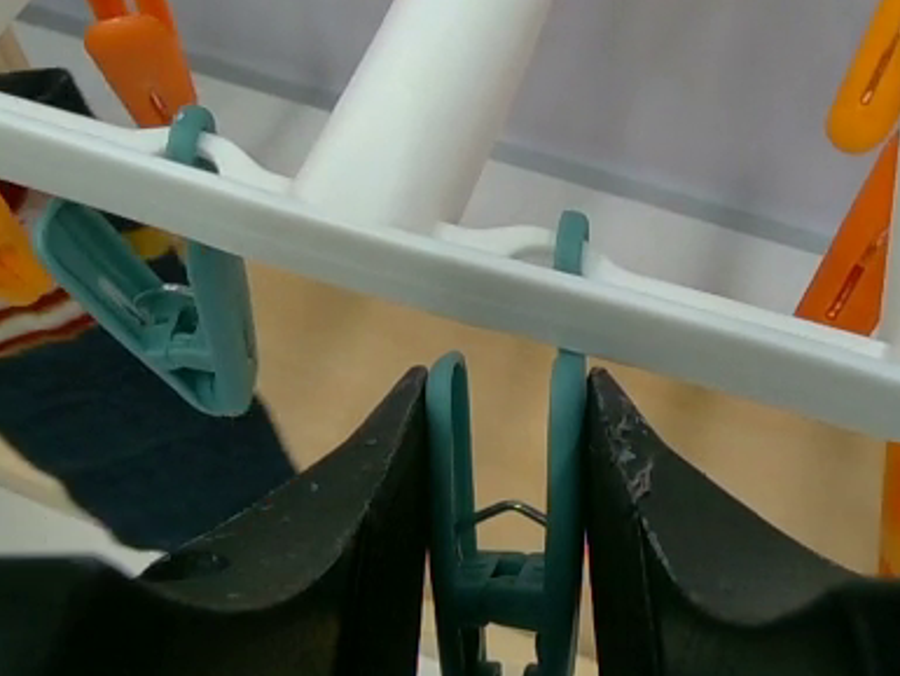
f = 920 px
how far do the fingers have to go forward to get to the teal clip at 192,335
About 1.2cm
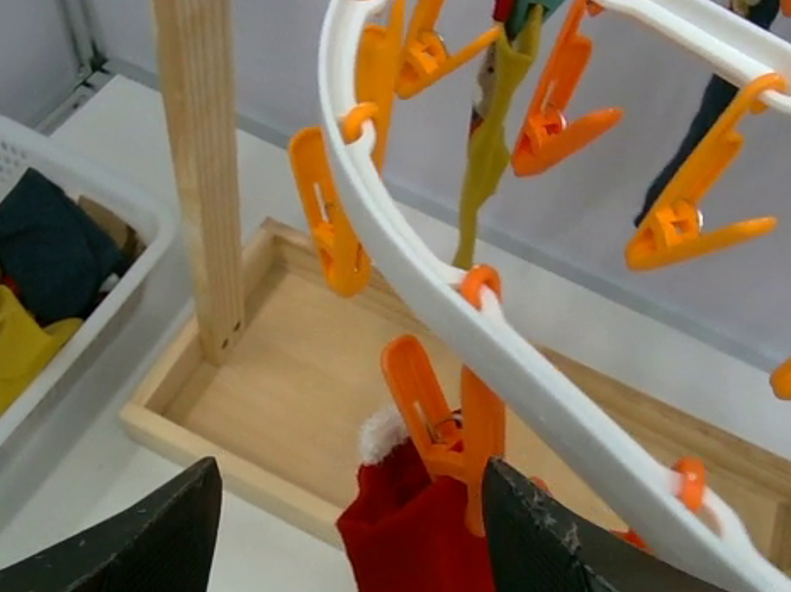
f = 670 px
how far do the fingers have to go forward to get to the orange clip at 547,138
About 11.4cm
